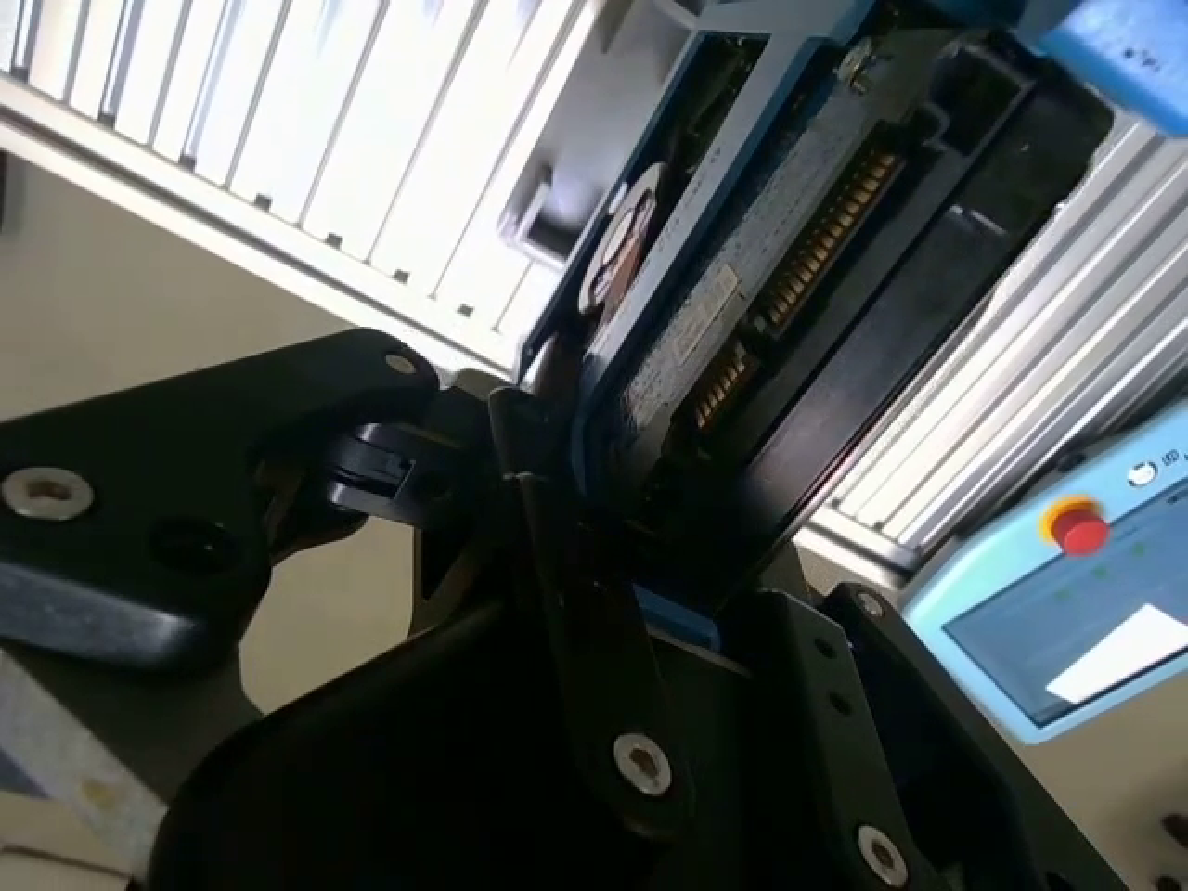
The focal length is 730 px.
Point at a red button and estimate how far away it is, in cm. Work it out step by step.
Location: (1079, 529)
Edge pixels: (1062, 513), (1097, 549)
Span in pixels = sqrt((1097 - 1062)^2 + (549 - 513)^2) = 50 px
Actual span: about 3.0 cm
Distance from the camera = focal length * actual span / span in pixels = 730 * 3.0 / 50 = 43.8 cm
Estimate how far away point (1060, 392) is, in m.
0.463
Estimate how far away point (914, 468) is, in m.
0.489
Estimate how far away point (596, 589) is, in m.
0.082
